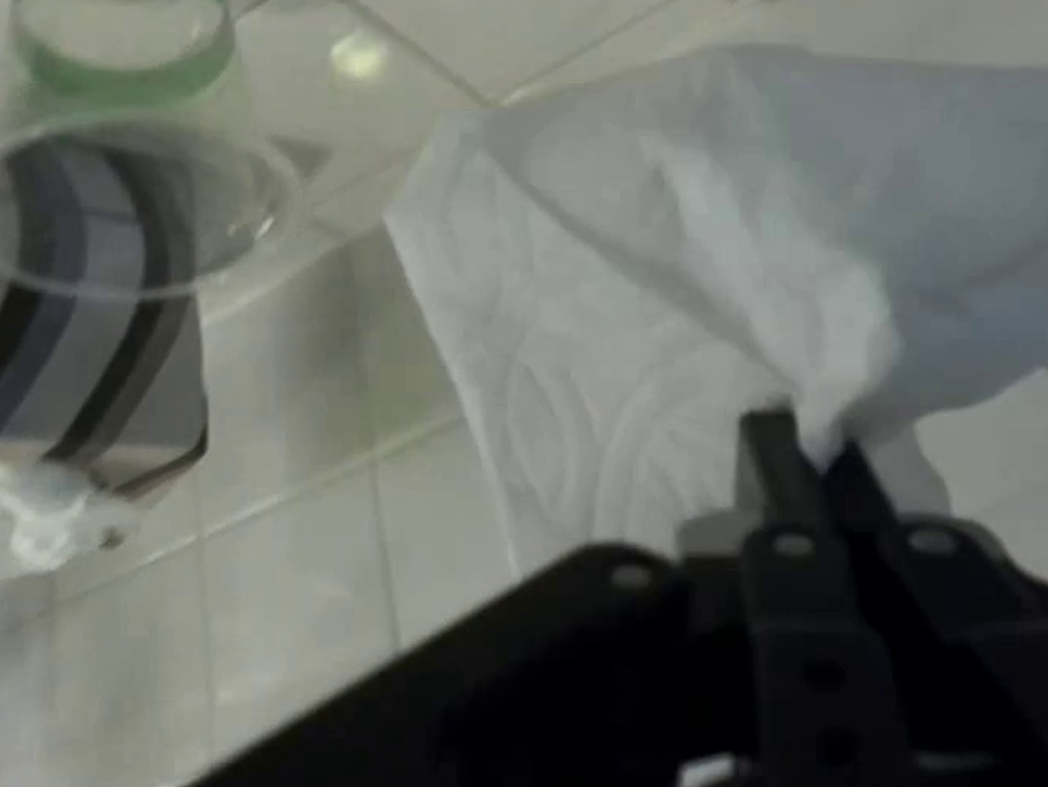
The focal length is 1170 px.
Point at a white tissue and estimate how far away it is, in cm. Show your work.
Pixel: (745, 230)
Endpoints: (789, 48), (927, 412)
Size in the image = √((927 - 789)² + (412 - 48)²) = 389 px
Physical size ≈ 5.6 cm
Distance from the camera = focal length · physical size / size in the image = 1170 · 5.6 / 389 = 16.8 cm
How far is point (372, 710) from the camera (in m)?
0.099
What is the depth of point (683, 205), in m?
0.171
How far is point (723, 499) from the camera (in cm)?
17.2
